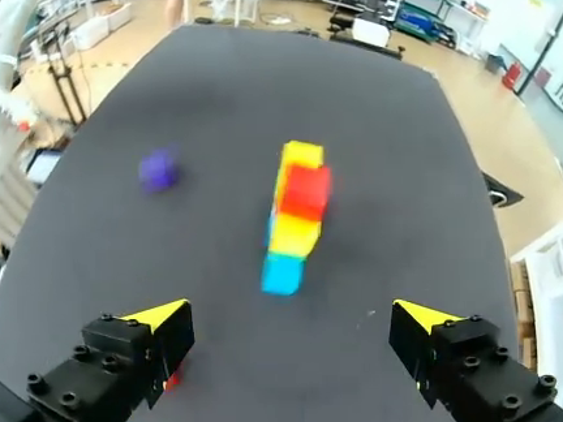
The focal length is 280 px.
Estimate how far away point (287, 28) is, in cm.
237.9
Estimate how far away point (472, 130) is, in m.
1.923
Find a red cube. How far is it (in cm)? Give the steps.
Location: (306, 194)
Endpoints: (300, 217), (312, 168)
Size in pixels = √((312 - 300)² + (217 - 168)²) = 50 px
Physical size ≈ 3.6 cm
Depth = focal length × physical size / size in pixels = 280 × 3.6 / 50 = 20.2 cm
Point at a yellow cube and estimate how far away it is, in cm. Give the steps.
Location: (295, 237)
Endpoints: (273, 232), (316, 240)
Size in pixels = √((316 - 273)² + (240 - 232)²) = 44 px
Physical size ≈ 3.3 cm
Depth = focal length × physical size / size in pixels = 280 × 3.3 / 44 = 21.0 cm
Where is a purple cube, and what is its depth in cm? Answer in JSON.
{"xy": [158, 168], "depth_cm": 27.0}
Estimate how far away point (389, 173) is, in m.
0.362
